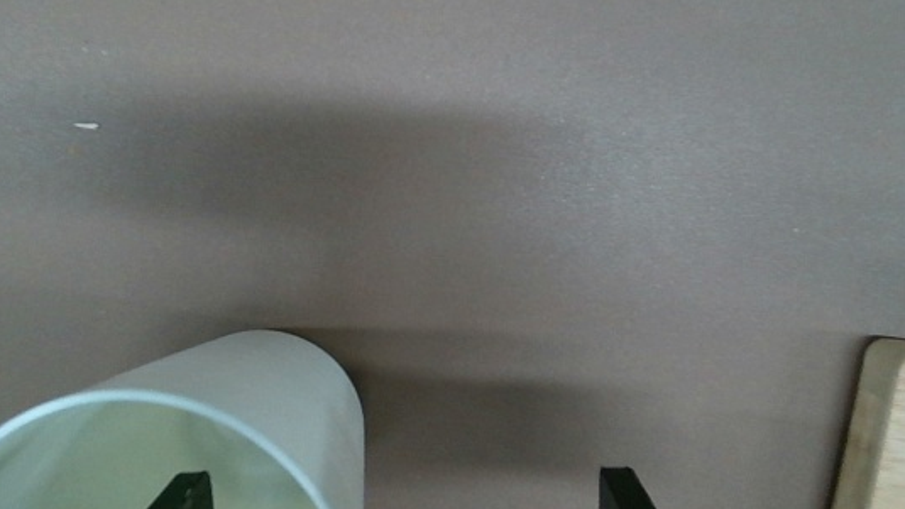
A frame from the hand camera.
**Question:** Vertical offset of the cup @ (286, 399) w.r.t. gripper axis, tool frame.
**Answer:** 3.2 cm up

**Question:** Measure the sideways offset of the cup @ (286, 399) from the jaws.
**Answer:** 2.2 cm left

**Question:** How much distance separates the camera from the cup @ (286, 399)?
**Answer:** 13.0 cm

